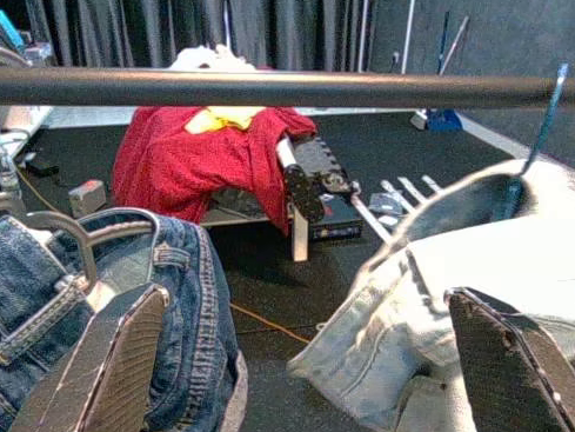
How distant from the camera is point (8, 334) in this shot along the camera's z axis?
202 millimetres

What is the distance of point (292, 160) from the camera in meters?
1.208

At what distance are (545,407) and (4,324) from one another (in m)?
0.207

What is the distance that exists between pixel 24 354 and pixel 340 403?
0.212 metres

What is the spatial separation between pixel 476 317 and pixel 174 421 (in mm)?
238

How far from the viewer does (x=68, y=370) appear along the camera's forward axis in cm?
7.6

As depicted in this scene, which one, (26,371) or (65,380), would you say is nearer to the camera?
(65,380)

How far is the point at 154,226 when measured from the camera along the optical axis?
11.36 inches

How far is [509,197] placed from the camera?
0.316 metres

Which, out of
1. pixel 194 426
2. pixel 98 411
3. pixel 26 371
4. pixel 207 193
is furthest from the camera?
pixel 207 193

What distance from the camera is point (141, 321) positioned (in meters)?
0.091

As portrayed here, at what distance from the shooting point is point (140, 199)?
1221mm

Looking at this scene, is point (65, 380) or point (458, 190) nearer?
point (65, 380)

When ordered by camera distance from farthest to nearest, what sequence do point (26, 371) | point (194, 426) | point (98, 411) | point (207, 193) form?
point (207, 193) > point (194, 426) > point (26, 371) > point (98, 411)

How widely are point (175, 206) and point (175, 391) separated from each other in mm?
939

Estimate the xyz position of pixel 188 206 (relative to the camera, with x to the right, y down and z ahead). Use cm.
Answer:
(-25.0, -2.2, 119.7)

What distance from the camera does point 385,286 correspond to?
31.0 cm

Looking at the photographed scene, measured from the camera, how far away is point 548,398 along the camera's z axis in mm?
74

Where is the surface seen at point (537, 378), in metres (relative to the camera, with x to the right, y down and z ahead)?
(0.041, 0.027, 0.077)

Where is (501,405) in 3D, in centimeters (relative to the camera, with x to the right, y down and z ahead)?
(3.9, 3.4, 8.5)

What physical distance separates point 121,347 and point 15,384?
158 millimetres

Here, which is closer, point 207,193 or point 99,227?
point 99,227

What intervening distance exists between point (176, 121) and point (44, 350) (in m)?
1.220
